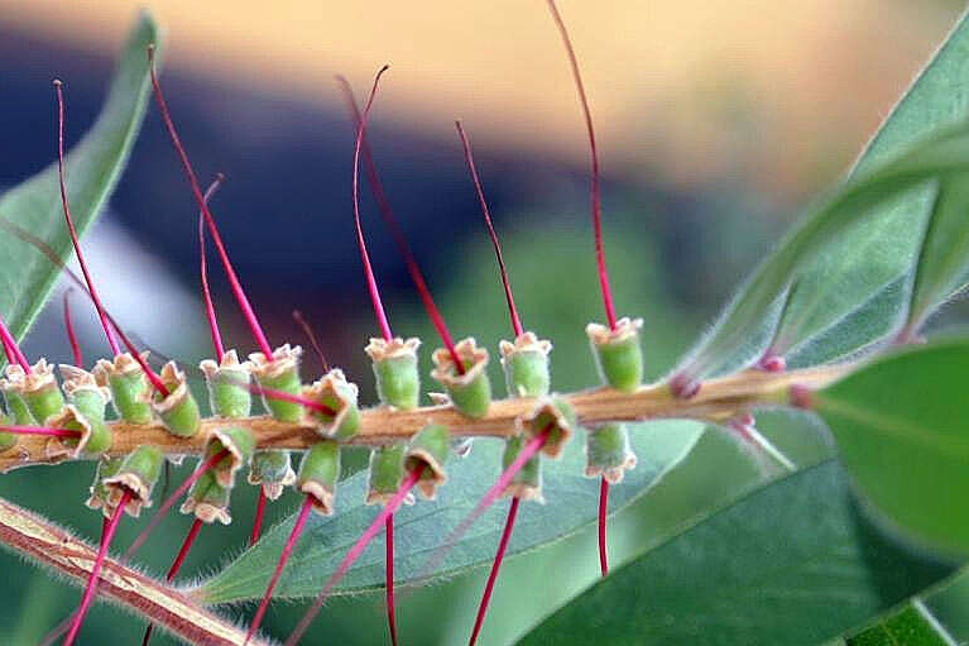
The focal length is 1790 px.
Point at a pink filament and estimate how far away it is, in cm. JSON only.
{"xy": [207, 214], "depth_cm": 14.6}
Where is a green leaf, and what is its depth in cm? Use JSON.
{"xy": [704, 609], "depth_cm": 11.9}
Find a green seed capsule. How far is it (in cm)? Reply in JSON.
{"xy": [468, 382], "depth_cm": 12.5}
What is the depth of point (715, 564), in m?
0.119
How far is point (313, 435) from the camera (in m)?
0.130
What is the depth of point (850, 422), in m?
0.112
